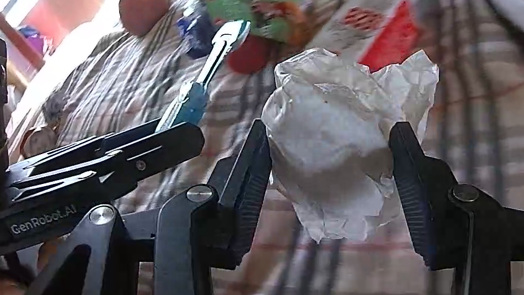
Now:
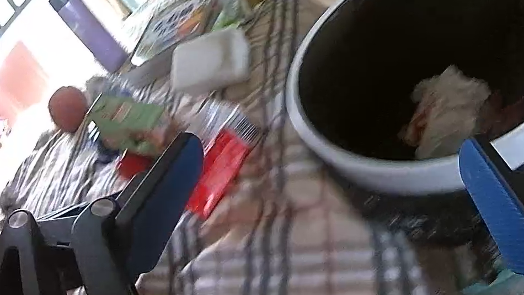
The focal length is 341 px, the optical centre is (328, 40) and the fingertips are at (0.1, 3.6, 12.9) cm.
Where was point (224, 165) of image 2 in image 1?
[394, 45]
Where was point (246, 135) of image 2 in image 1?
[418, 15]
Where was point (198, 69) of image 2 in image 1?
out of view
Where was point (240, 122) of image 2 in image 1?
out of view
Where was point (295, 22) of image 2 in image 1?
out of view
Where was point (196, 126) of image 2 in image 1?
[358, 0]
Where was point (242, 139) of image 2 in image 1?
[414, 19]
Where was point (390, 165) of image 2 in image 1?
out of view
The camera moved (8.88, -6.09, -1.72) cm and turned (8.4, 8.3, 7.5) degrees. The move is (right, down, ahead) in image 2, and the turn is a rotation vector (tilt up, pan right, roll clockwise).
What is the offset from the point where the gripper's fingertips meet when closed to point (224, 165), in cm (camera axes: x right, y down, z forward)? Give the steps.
In image 1: (394, 45)
Lens distortion: too large to triangulate
Estimated depth ≈ 22.3 cm
Right of the camera ≈ -7.4 cm
Down from the camera ≈ 8.9 cm
From the fingertips = (right, down, depth) - fingertips = (-7.4, 8.9, 22.3) - (0.1, 3.6, 12.9) = (-7.5, 5.3, 9.4) cm
Between the fingers? no
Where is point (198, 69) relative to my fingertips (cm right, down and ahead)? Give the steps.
In image 1: out of view, so can't triangulate
Estimated depth ≈ 29.9 cm
Right of the camera ≈ -12.1 cm
Down from the camera ≈ 2.7 cm
From the fingertips = (right, down, depth) - fingertips = (-12.1, 2.7, 29.9) - (0.1, 3.6, 12.9) = (-12.2, -0.9, 17.0) cm
Between the fingers? no
